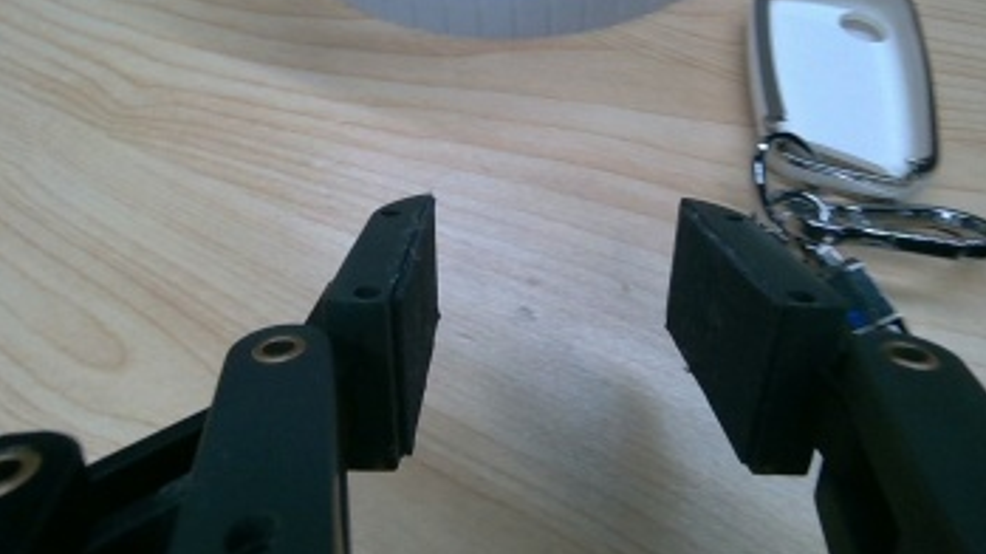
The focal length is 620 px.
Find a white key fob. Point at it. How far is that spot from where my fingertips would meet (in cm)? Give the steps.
Where the fingertips would meet: at (553, 261), depth: about 11.2 cm
White key fob: at (840, 66), depth: about 15.5 cm
Forward = object depth - fingertip depth = 15.5 - 11.2 = 4.3 cm
Right of the fingertips: about 7.6 cm
Down from the fingertips: about -4.7 cm
Distance = sqrt(forward^2 + right^2 + down^2) = sqrt(4.3^2 + 7.6^2 + (-4.7)^2) = 9.9 cm
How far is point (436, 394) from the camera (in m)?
0.12
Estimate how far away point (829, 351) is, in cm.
6.9
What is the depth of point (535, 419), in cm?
12.1
